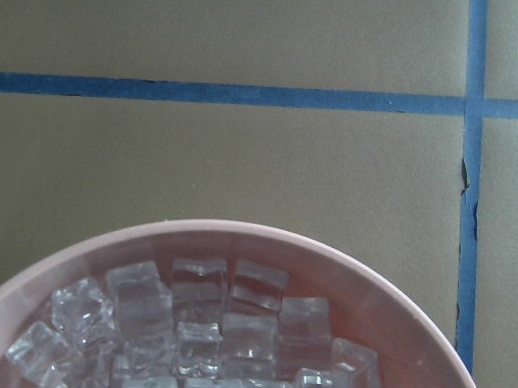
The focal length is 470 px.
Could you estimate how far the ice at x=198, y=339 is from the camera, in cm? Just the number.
19.5

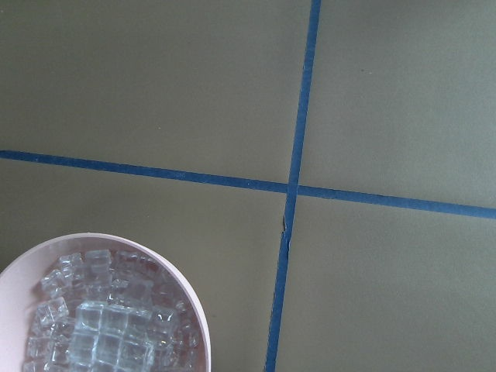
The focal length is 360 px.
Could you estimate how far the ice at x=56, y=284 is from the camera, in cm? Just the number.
33.6

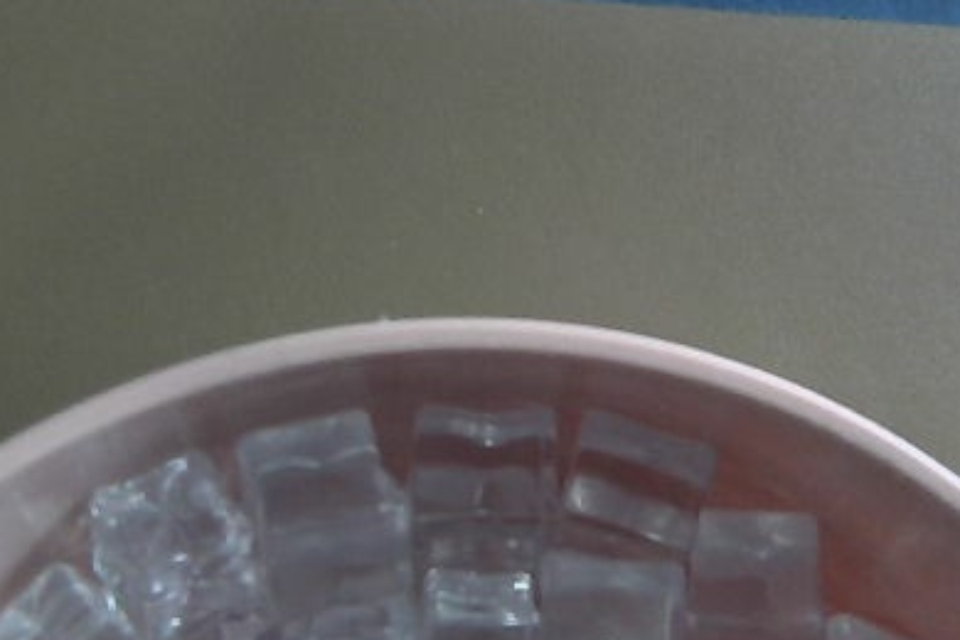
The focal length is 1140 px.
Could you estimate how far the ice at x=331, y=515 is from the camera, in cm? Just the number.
17.8

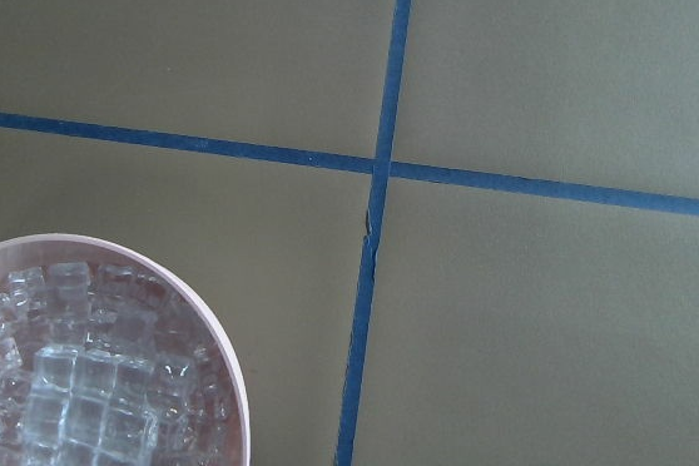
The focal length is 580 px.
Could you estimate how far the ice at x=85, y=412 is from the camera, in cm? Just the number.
32.2

